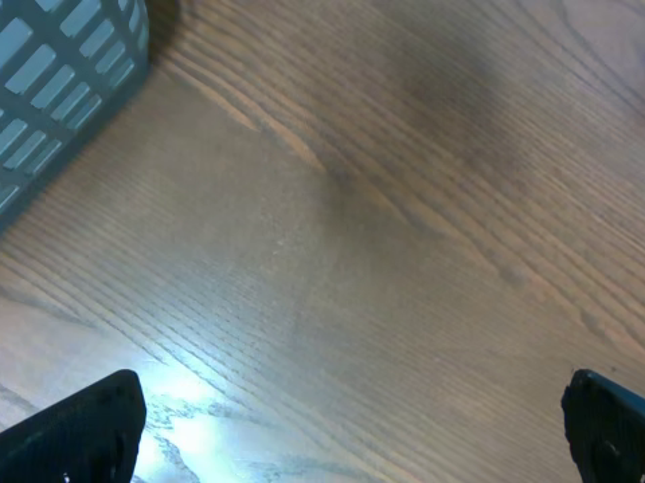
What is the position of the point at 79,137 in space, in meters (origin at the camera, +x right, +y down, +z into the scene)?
(-0.164, -0.070, 0.304)

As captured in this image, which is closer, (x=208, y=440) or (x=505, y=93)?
(x=208, y=440)

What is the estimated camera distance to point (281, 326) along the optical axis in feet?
1.08

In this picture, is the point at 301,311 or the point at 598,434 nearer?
the point at 598,434

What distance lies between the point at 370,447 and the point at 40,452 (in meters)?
0.30

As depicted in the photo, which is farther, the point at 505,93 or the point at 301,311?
the point at 505,93

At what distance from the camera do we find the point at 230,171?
336 mm

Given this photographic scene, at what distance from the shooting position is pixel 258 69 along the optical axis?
34.5cm

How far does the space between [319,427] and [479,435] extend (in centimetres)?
12.6

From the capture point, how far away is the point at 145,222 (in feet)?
1.07

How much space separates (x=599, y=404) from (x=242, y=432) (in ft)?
0.94

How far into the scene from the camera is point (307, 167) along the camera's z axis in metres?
0.34

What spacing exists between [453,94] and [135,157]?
0.839 ft

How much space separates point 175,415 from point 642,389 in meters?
0.38

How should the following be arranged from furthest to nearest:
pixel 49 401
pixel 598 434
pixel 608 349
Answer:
pixel 608 349
pixel 49 401
pixel 598 434

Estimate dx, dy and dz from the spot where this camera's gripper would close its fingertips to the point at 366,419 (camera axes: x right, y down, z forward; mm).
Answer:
(28, 101, 232)

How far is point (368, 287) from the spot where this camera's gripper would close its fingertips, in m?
0.24

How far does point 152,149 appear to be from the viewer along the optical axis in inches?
13.10

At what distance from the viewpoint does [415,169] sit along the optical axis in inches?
13.69

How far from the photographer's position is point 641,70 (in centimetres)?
37.3

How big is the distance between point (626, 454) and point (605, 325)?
0.33 m

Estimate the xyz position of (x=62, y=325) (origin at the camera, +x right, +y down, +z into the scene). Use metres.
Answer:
(-0.183, 0.059, 0.317)

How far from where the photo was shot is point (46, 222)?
322 mm

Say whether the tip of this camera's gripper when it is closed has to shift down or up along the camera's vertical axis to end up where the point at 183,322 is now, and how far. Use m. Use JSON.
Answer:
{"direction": "down", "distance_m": 0.025}

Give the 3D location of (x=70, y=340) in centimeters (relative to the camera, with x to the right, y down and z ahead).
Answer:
(-17.7, 7.0, 31.6)

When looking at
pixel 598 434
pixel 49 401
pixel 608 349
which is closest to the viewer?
pixel 598 434

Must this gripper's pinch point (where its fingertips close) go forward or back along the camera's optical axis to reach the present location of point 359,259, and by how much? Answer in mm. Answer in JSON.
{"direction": "forward", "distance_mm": 243}
